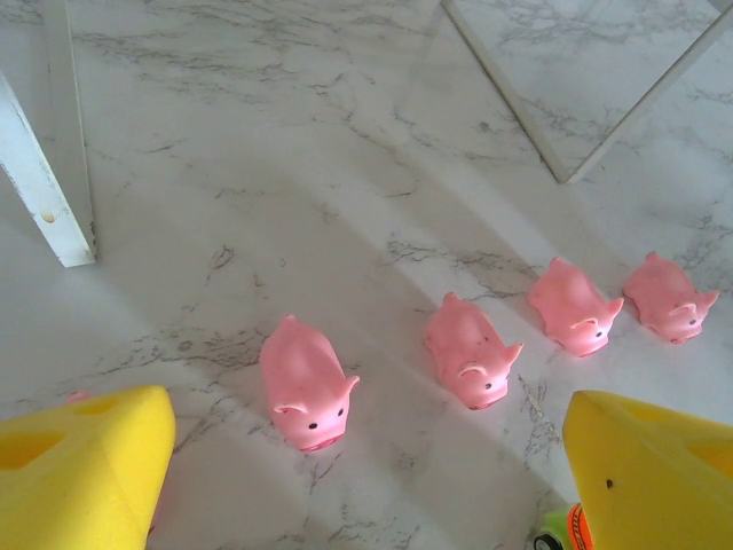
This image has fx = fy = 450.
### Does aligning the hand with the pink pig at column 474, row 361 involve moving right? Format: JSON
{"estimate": true}

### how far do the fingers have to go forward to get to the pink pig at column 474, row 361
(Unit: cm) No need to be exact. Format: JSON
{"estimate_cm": 7}

